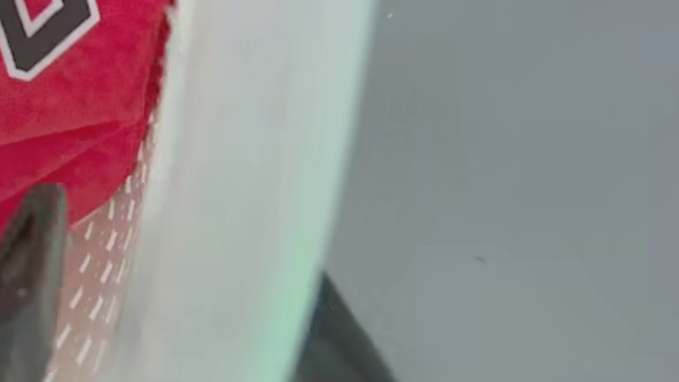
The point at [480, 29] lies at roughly 23 cm from the camera.
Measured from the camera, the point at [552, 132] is 24 cm away.
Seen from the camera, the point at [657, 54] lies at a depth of 24 cm.
